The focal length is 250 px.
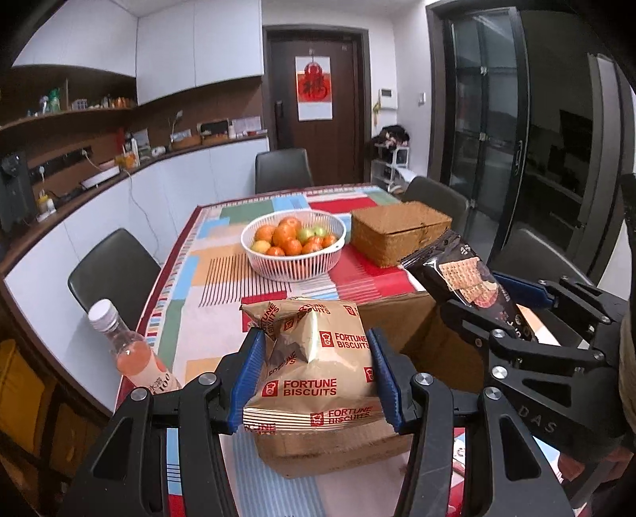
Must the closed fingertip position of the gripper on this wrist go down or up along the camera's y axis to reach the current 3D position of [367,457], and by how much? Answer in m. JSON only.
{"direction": "down", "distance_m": 0.135}

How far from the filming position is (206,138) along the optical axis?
5.282 ft

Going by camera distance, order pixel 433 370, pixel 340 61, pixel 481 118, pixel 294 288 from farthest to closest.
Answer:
pixel 340 61 > pixel 481 118 > pixel 294 288 > pixel 433 370

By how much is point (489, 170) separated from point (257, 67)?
1778mm

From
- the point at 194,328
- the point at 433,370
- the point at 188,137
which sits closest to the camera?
the point at 433,370

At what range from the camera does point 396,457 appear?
23.3 centimetres

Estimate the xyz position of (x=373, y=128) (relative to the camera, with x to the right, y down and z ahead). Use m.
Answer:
(0.555, -1.369, 2.021)

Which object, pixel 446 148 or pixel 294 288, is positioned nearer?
pixel 294 288

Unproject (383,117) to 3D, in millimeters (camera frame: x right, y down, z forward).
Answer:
(664, -1482, 1974)

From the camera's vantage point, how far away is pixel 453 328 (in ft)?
0.418

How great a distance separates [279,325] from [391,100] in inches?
99.74

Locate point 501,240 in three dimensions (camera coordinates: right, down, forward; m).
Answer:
(1.236, -0.202, 1.272)

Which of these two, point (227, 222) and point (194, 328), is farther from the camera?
point (227, 222)

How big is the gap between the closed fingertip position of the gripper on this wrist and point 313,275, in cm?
41.5

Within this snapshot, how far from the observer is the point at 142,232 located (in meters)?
1.233

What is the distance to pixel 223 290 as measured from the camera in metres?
0.529

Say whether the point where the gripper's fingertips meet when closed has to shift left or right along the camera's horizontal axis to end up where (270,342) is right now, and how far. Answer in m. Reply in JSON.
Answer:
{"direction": "left", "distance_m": 0.021}

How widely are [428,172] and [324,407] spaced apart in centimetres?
210.3

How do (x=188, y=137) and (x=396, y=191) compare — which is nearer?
(x=188, y=137)

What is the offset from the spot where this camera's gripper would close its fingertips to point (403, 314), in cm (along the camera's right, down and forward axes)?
(10.7, 1.8, 14.9)

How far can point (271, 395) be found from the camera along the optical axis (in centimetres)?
8.0

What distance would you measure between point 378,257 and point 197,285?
1.446ft

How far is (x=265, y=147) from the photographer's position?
66.09 inches

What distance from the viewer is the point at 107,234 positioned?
2.829 ft

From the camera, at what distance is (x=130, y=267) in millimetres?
677

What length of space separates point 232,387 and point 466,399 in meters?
0.080

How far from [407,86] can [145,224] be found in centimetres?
239.5
